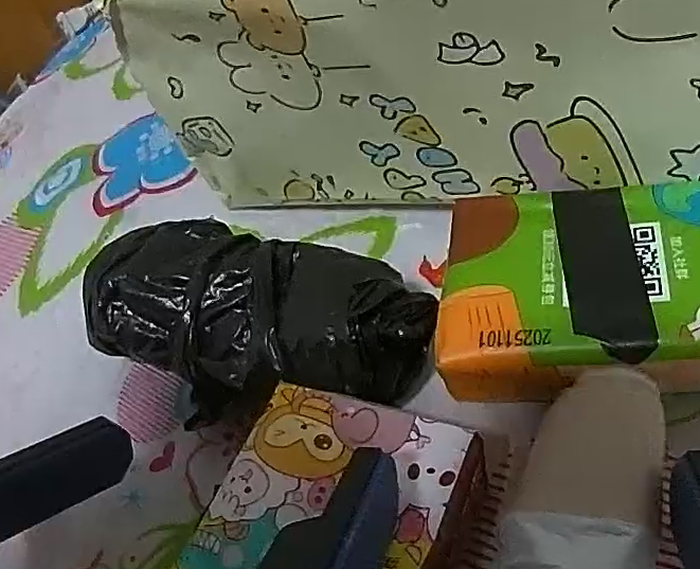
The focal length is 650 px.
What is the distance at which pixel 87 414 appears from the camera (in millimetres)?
206

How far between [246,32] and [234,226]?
8.7 centimetres

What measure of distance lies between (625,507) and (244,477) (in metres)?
0.077

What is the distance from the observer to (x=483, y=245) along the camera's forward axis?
0.154 metres

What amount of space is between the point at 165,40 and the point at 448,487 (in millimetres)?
139

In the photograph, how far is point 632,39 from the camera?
0.126 meters

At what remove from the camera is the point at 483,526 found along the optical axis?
13.4 cm

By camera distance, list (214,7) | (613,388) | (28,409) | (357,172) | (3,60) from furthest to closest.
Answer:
(3,60) > (28,409) > (357,172) > (214,7) > (613,388)

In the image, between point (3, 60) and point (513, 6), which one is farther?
point (3, 60)

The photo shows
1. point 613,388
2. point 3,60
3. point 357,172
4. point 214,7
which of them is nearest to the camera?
point 613,388

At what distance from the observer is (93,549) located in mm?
173

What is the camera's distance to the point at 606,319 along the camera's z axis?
0.425ft

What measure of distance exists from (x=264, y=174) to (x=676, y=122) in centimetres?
12.6

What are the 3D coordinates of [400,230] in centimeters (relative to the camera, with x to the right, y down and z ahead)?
(1.6, -1.7, 20.3)

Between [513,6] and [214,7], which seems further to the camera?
[214,7]

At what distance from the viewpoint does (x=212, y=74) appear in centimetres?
17.8

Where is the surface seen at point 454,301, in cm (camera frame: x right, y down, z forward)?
(2.4, 0.4, 14.6)

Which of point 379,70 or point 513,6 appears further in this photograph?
point 379,70

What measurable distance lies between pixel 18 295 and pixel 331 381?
0.610 ft

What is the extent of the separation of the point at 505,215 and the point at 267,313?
0.212ft

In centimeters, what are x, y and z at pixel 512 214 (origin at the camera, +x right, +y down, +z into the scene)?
(4.0, -1.7, 15.7)

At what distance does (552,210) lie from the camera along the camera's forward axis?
0.154 m

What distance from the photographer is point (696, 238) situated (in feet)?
0.438
